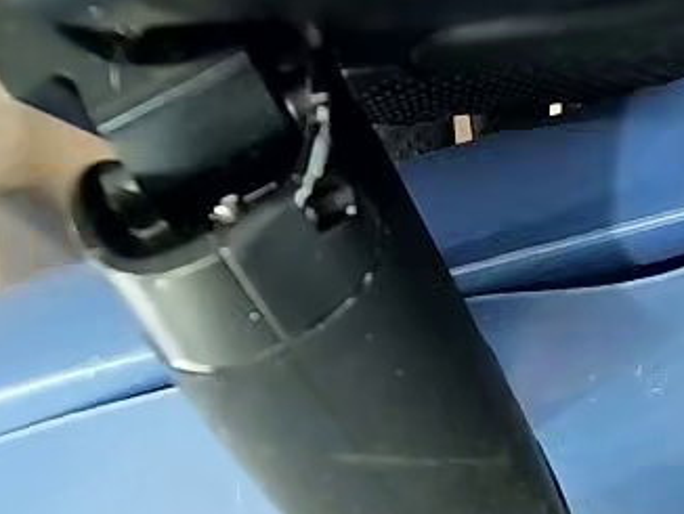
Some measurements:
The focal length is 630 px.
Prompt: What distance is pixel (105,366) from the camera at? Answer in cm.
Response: 8.9cm

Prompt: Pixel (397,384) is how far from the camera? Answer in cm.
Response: 6.9cm

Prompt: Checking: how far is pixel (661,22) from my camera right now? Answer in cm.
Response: 5.5cm

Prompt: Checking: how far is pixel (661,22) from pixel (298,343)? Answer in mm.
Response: 46mm

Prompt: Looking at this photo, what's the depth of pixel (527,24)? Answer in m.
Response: 0.056m

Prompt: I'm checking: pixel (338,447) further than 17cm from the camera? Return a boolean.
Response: false

